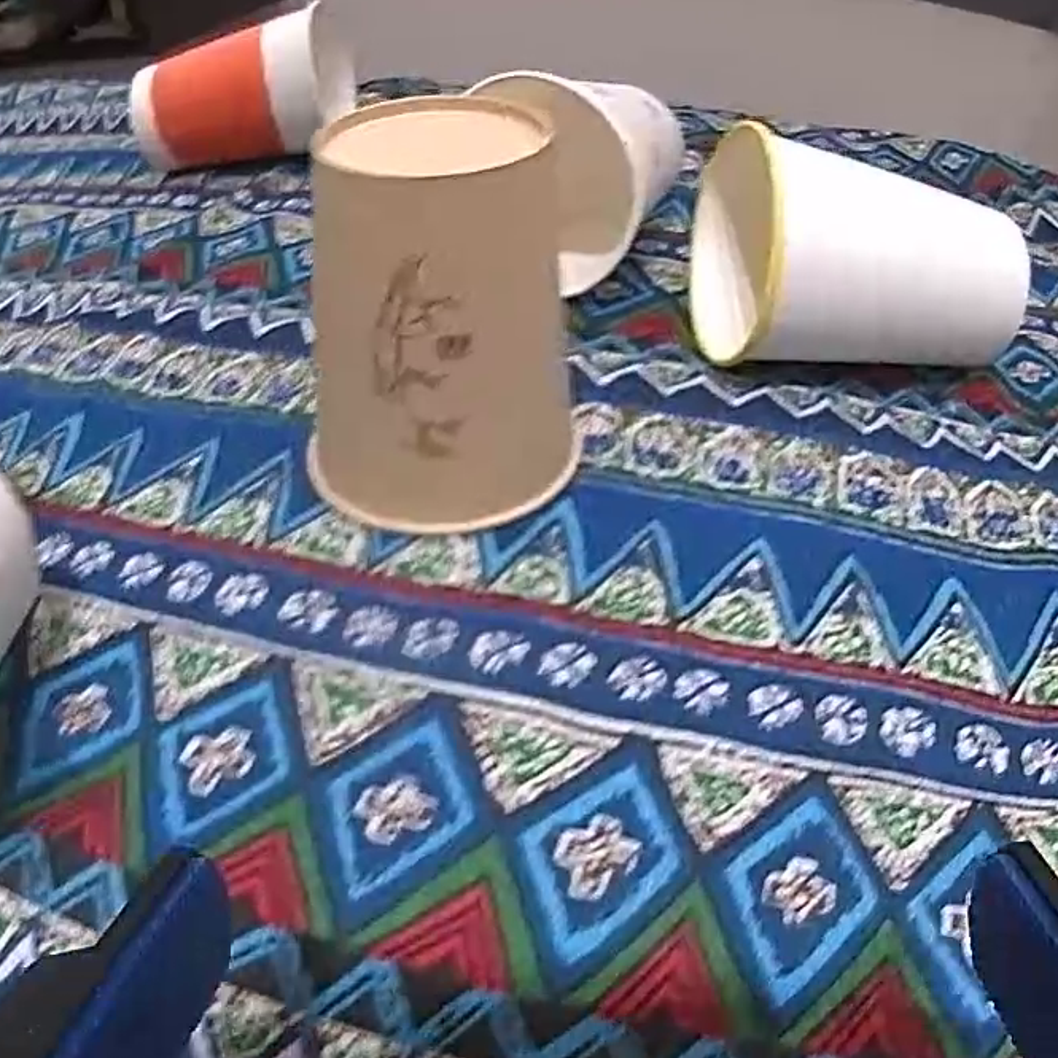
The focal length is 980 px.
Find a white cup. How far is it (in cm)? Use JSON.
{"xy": [621, 151], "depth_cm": 27.7}
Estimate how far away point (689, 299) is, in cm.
32.0
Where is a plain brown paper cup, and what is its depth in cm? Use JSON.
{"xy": [444, 395], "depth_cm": 20.6}
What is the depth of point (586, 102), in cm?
27.2
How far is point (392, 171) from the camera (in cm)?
17.5
